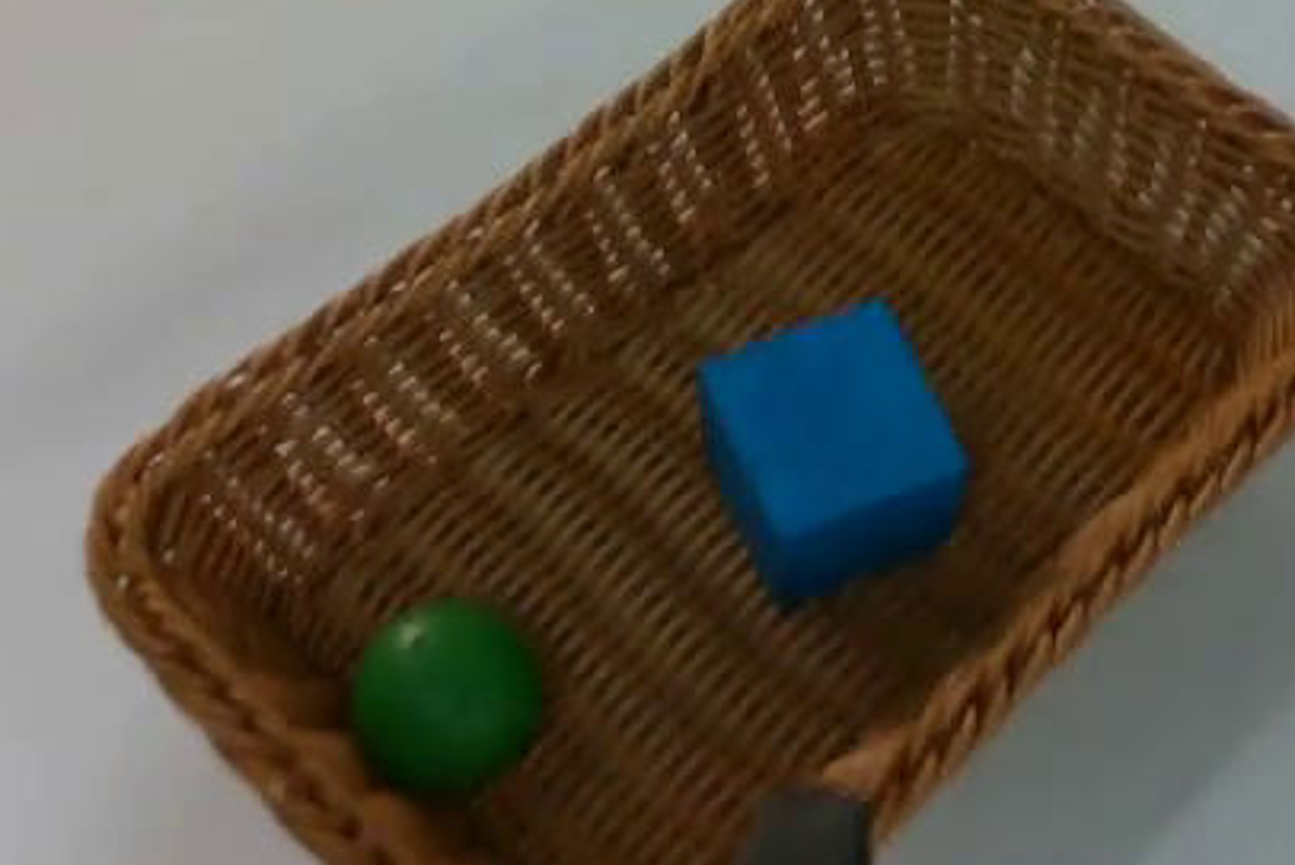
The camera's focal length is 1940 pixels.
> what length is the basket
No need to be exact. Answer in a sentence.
The estimated length of the basket is 30 cm.
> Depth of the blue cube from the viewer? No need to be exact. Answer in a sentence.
The range from the camera to the blue cube is 48 cm.
